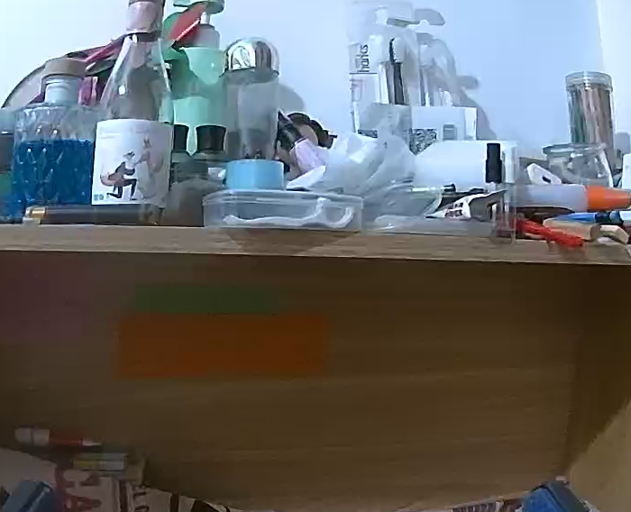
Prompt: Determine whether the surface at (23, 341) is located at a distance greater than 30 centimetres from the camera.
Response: yes

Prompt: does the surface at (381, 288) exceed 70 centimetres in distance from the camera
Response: no

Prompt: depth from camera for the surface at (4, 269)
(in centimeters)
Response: 47.5 centimetres

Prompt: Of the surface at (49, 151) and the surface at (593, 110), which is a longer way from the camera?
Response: the surface at (593, 110)

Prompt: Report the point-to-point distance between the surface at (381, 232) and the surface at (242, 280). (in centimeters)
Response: 23.1 centimetres

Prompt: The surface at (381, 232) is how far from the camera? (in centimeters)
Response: 32.8 centimetres

